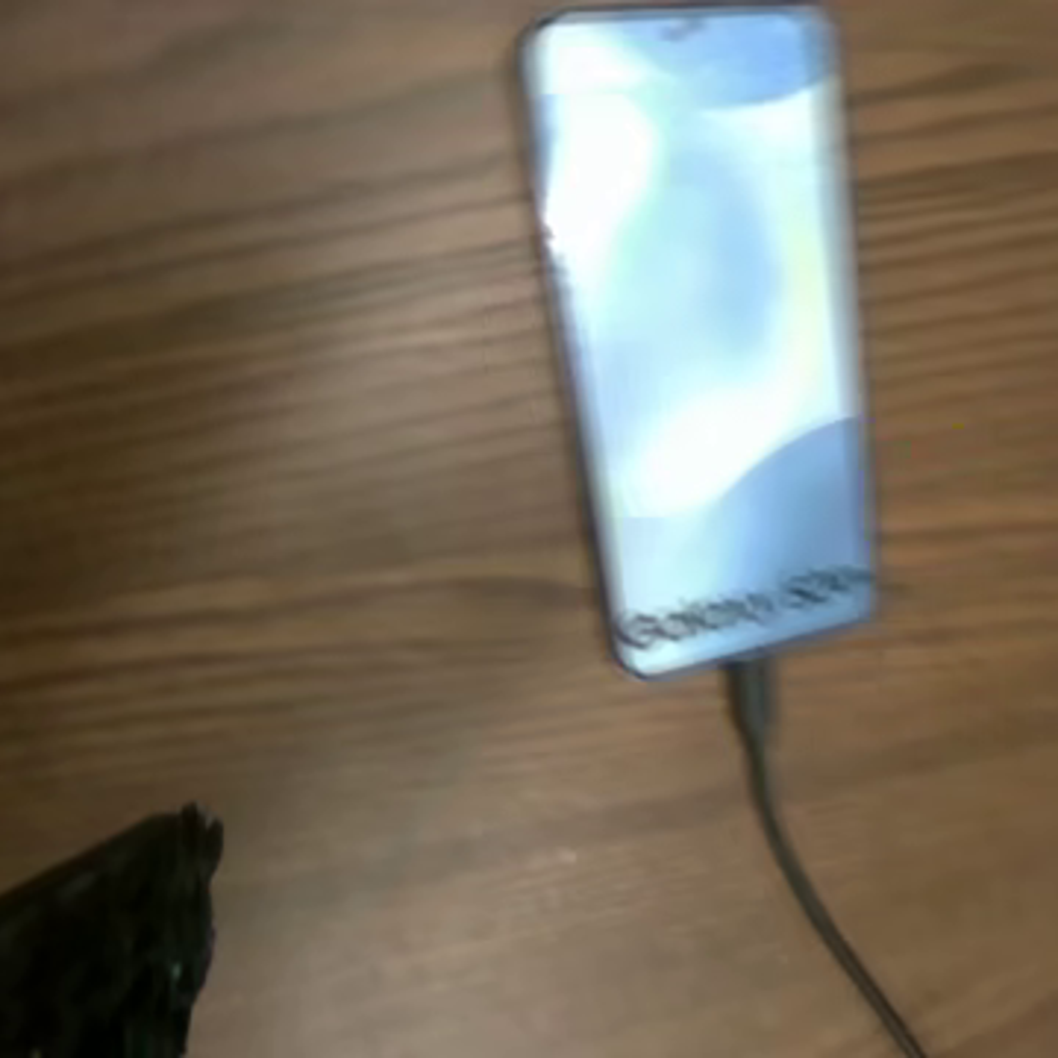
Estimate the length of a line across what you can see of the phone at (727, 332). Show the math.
Actual size ≈ 7.7 cm
Edges: (561, 350), (857, 319)
Size in the image = √((857 − 561)² + (350 − 319)²) = 298 px
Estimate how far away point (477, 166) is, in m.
0.21
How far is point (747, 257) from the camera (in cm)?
23.2
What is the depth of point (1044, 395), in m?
0.28
